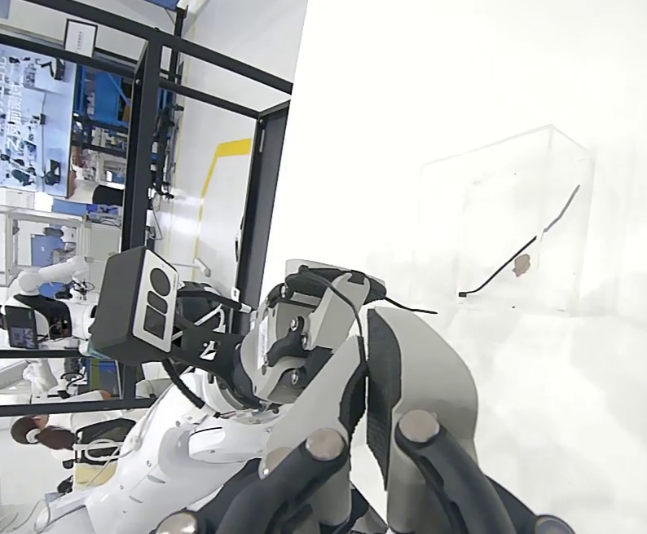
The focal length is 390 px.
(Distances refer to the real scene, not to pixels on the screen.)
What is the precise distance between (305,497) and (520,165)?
242 millimetres

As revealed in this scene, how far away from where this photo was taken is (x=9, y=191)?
3502mm

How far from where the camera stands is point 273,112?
4.128 ft

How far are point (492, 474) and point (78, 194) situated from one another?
401.4cm

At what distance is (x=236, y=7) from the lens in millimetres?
3143

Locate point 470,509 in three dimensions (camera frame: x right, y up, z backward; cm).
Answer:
(2.4, -4.2, -6.1)

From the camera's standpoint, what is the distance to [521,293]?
23.3 centimetres

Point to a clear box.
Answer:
(438,228)

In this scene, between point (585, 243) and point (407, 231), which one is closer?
point (585, 243)

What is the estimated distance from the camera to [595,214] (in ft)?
0.65

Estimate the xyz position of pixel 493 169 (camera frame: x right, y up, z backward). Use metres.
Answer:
(0.113, 0.065, -0.264)

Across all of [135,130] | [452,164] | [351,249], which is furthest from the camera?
[135,130]

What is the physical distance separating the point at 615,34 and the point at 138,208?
3.011 ft

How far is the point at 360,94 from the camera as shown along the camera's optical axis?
1.412 feet

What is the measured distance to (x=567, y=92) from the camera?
223 millimetres

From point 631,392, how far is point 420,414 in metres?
0.16

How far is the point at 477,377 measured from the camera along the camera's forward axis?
254mm
